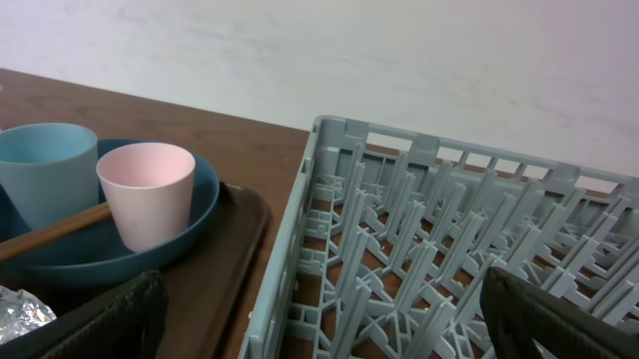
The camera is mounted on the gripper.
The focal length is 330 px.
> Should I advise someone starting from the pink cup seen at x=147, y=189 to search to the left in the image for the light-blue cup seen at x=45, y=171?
Yes
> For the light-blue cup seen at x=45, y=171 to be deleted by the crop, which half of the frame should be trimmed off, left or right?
Left
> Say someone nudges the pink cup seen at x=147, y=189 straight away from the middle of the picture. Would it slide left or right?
Left
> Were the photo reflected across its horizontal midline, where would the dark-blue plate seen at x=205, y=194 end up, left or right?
Left
